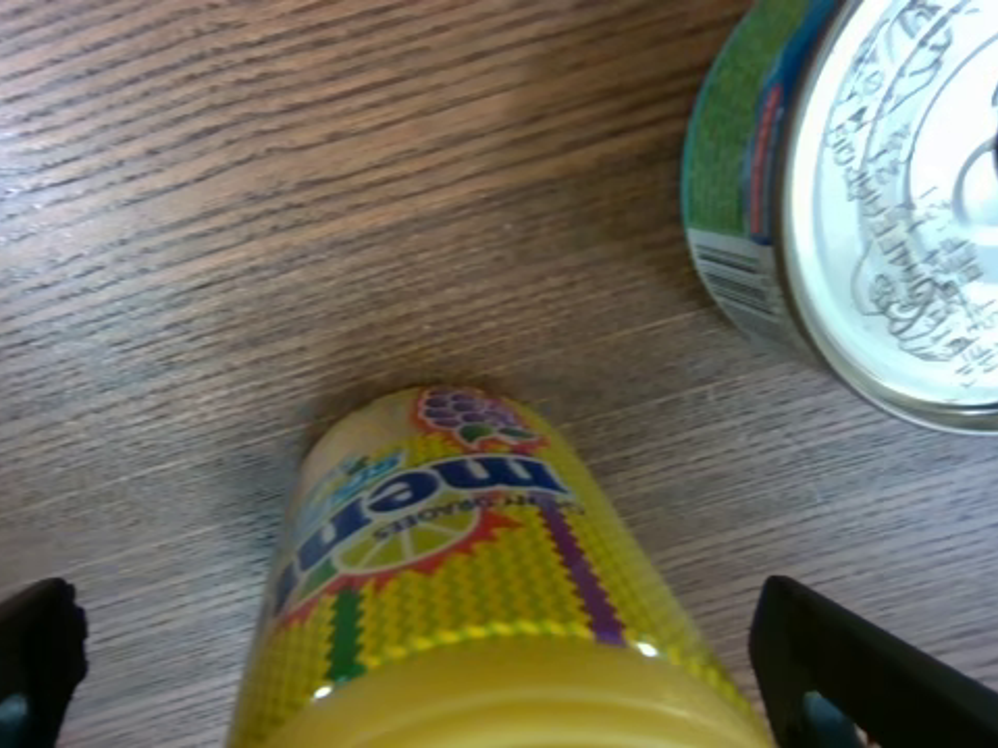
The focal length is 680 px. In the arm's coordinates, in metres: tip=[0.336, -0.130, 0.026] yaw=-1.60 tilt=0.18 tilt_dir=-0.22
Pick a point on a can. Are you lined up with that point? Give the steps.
Can: at (882, 173)
Spot straight below the gripper: (408, 493)
Offset right in the picture ~ 0.060 m
Offset up in the picture ~ 0.061 m
Picture right, in the arm's axes = (cos(yaw), sin(yaw)) = (cos(-1.60), sin(-1.60)) = (-0.029, -1.000)
Picture up, in the arm's axes = (-sin(yaw), cos(yaw)) = (1.000, -0.029)
Move = offset right * picture right + offset up * picture up = 0.060 * (-0.029, -1.000) + 0.061 * (1.000, -0.029) = (0.059, -0.062) m
Goal = tip + move = (0.336, -0.130) + (0.059, -0.062) = (0.395, -0.192) m
Length of the move = sqrt(0.059**2 + (-0.062)**2) = 0.086 m
Lined up (within 0.02 m)? 0.086 >= 0.02, so no
